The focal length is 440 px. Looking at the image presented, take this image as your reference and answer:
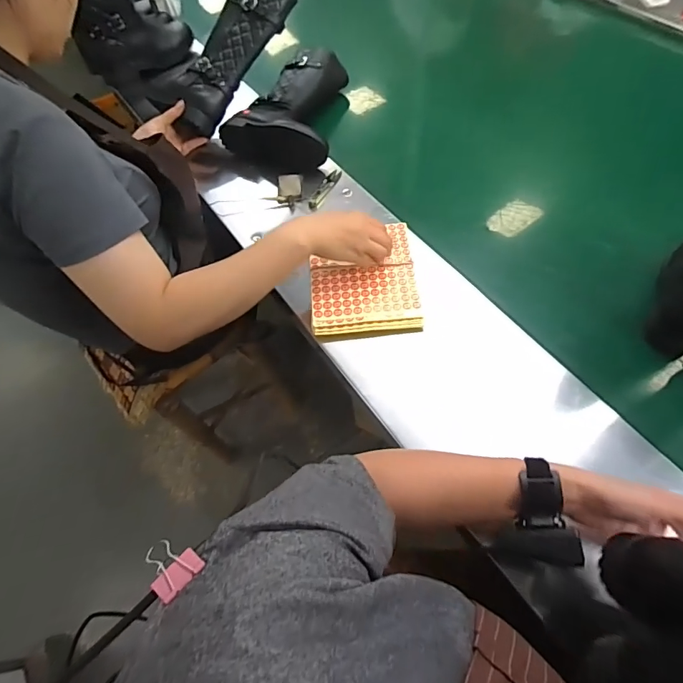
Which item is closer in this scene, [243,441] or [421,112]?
[243,441]

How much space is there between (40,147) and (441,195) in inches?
64.08

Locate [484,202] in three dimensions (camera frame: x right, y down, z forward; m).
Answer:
(0.561, -0.547, 1.709)

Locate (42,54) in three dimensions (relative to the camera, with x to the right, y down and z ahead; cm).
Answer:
(-39.0, -37.5, 56.7)

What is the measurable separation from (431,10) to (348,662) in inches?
74.53

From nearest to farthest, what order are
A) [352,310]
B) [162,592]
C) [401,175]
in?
1. [162,592]
2. [352,310]
3. [401,175]

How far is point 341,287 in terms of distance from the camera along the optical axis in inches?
25.17

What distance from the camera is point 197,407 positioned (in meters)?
1.37

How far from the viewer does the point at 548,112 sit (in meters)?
1.38

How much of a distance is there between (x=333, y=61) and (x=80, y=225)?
674 mm

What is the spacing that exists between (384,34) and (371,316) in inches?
88.26

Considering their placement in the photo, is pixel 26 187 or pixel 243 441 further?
pixel 243 441

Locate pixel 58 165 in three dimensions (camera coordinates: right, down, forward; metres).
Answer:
(-0.301, -0.187, 0.462)

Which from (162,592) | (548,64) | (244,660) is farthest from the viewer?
(548,64)

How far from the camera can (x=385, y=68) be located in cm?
236.2

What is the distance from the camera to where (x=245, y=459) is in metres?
1.35

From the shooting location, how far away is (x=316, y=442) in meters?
1.36

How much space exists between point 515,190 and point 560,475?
1.41 meters

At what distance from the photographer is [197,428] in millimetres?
1129

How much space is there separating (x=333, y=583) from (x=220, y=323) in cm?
41.4

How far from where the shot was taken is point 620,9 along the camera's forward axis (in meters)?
1.10

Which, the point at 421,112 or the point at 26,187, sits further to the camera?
the point at 421,112

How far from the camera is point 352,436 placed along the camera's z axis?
133.6cm
